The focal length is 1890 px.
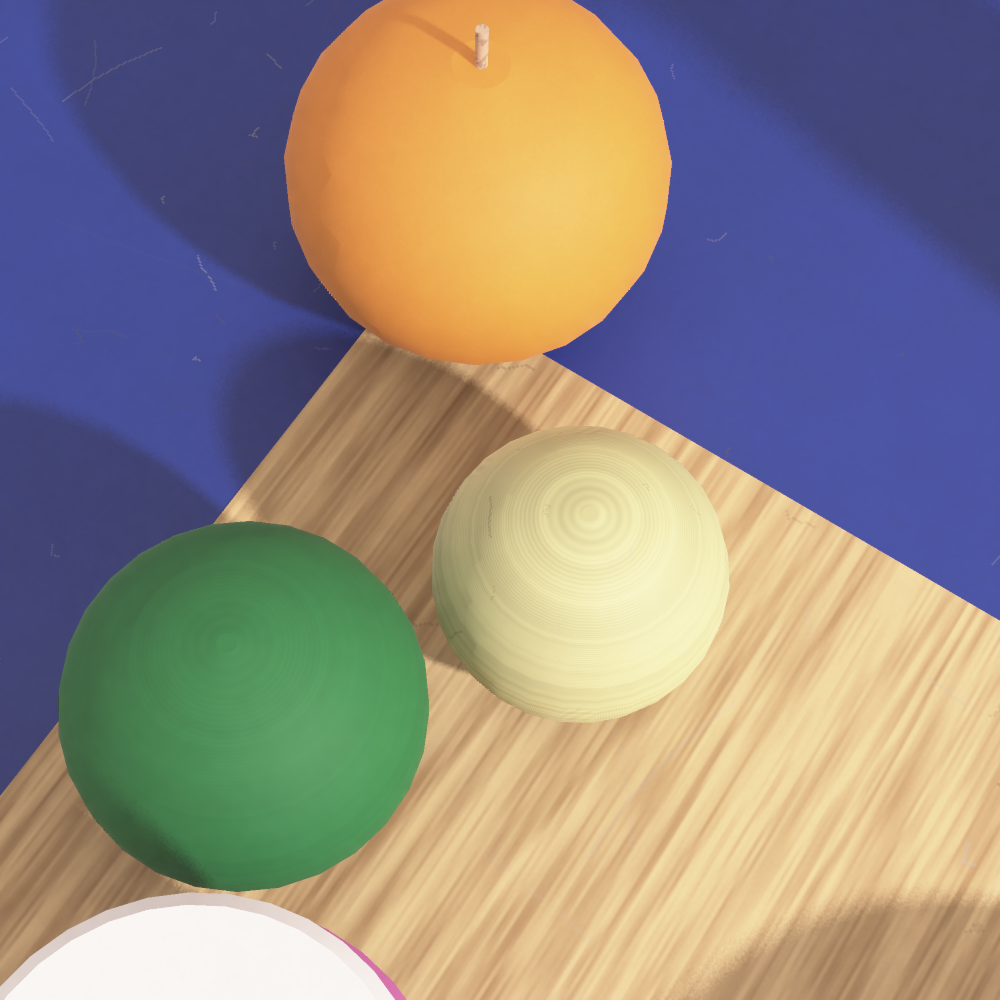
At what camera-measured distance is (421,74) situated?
0.354 metres

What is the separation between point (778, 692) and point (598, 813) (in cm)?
4.5

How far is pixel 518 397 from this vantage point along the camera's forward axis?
0.407 metres

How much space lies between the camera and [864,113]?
17.34 inches

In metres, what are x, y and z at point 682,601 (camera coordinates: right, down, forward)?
(0.033, 0.018, 0.339)

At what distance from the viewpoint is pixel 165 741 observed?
311 millimetres

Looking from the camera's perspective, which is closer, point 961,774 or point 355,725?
point 355,725

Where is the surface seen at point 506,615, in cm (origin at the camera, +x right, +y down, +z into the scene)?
(0.1, 2.1, 33.7)

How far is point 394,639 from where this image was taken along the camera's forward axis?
0.329 metres

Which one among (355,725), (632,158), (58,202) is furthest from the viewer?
(58,202)

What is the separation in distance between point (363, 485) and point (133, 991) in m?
0.177

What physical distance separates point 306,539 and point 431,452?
7.1 cm

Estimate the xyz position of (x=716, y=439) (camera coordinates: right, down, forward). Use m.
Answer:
(0.046, -0.013, 0.405)

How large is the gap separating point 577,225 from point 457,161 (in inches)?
1.02

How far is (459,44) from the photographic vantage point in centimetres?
35.6

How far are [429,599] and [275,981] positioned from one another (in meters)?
0.159

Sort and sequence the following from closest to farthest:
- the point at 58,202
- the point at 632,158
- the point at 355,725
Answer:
1. the point at 355,725
2. the point at 632,158
3. the point at 58,202

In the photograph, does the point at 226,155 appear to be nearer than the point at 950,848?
No

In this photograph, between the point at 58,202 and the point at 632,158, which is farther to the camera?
the point at 58,202

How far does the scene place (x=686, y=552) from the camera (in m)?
0.339

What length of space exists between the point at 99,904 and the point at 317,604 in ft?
0.280

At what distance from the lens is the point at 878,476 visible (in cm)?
40.2

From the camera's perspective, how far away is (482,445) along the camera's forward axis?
1.321 feet
